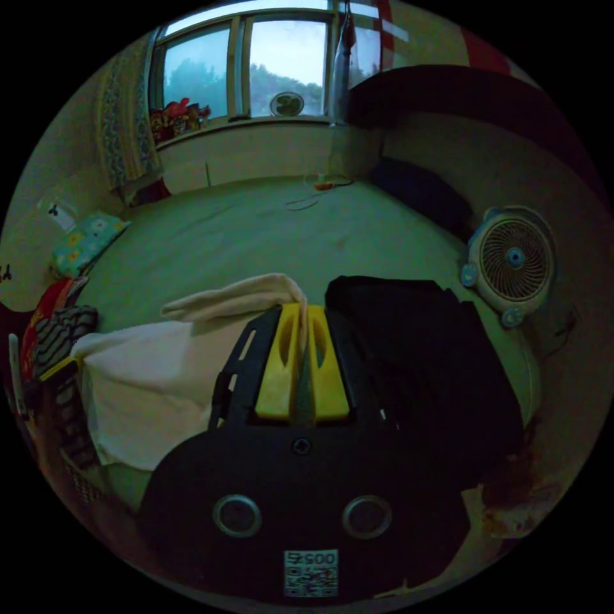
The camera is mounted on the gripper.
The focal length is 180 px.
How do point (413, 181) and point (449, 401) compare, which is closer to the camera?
point (449, 401)
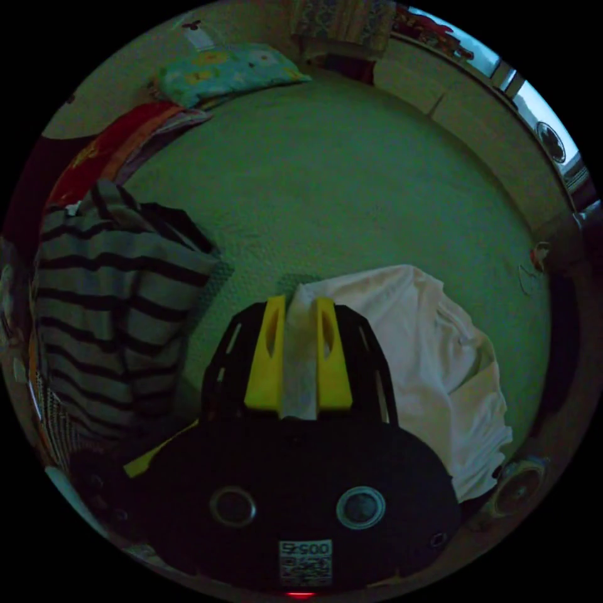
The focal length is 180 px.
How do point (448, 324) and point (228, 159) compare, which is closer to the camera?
point (448, 324)
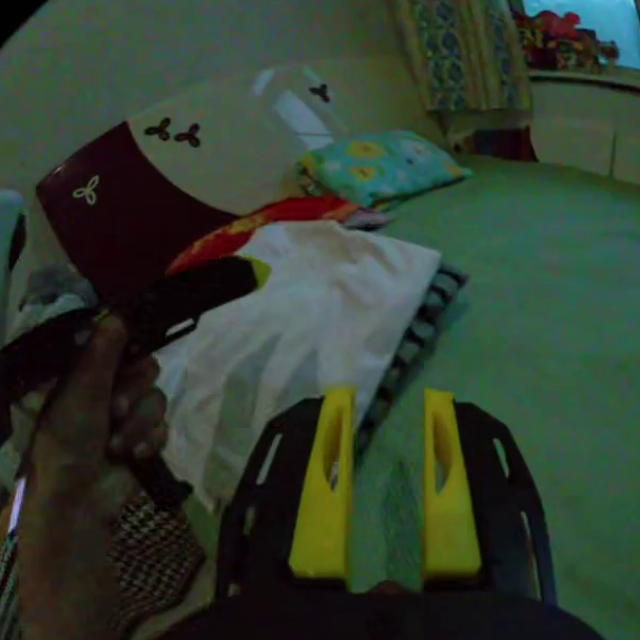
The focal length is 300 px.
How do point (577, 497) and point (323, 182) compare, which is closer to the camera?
point (577, 497)
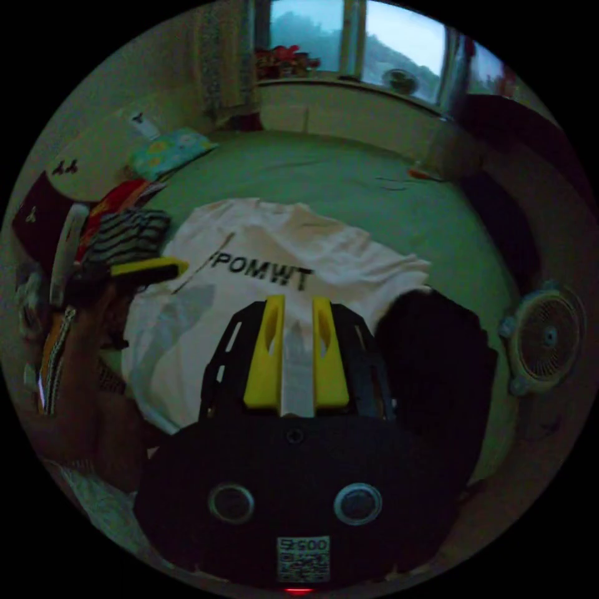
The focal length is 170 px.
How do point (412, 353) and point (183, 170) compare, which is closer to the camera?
point (412, 353)
